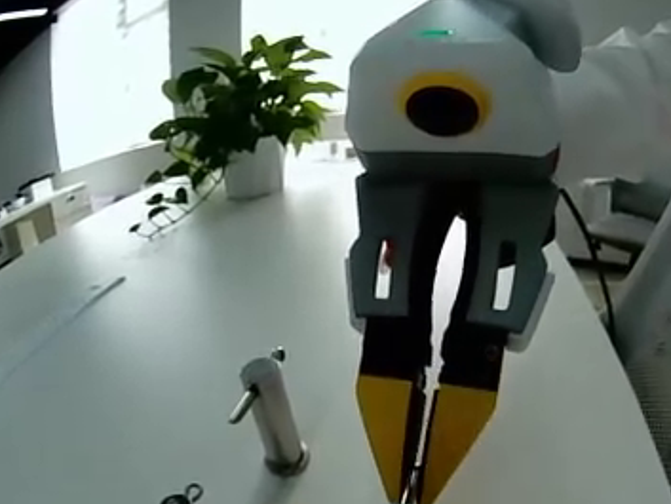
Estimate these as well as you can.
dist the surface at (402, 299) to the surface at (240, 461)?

~5.6in

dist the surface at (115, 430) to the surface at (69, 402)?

~3.0in

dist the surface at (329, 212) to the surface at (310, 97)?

~15.4in

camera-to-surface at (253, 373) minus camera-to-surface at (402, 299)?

~1.3in

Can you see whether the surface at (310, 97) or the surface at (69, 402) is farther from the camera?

The surface at (310, 97)

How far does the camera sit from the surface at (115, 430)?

~9.2in

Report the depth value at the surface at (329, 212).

~26.7in

